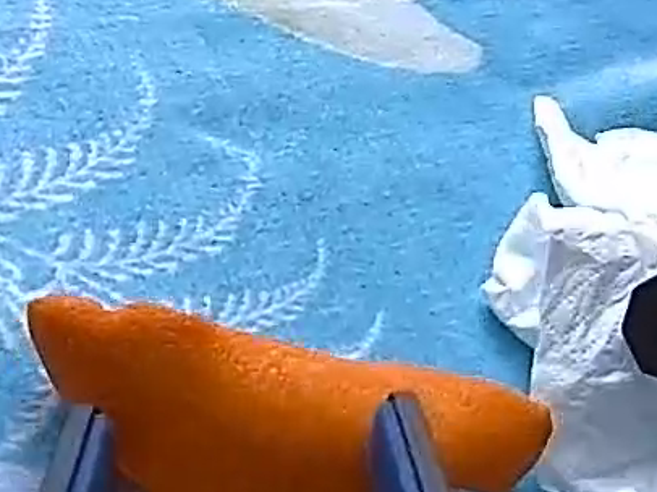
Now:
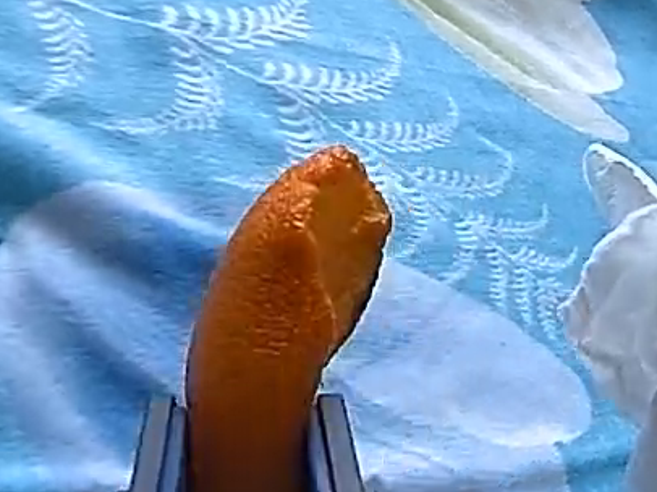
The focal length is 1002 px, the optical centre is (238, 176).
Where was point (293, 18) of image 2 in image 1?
out of view
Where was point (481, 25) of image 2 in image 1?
out of view
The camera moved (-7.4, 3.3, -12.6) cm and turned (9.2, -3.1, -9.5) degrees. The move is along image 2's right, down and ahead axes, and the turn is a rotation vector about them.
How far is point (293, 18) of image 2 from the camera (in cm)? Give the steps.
Match in image 1: out of view, so can't triangulate
Depth by eye ≈ 30.6 cm
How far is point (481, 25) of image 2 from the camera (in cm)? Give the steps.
Match in image 1: out of view, so can't triangulate
Depth by eye ≈ 35.2 cm
